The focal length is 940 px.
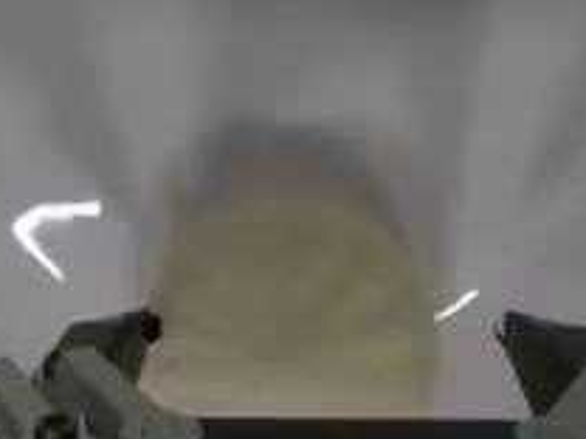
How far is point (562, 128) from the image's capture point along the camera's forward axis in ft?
0.855

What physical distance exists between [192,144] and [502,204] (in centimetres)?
8.8

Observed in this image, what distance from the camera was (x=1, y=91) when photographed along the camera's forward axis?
24.8 cm

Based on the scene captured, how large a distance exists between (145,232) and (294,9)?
0.074m

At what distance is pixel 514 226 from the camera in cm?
26.6

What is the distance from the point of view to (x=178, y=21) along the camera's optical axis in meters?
0.248

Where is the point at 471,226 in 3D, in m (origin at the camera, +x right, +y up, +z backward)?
(0.050, -0.001, -0.266)

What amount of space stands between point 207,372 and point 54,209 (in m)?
0.062

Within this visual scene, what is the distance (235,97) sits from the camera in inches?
9.99

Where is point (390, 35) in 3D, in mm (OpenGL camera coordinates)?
(27, 51, -252)

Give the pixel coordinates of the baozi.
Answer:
(291,280)

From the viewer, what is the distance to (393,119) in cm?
25.8

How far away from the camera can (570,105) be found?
0.259 metres

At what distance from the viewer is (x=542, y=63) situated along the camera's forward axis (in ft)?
0.840

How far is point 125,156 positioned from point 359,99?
66mm
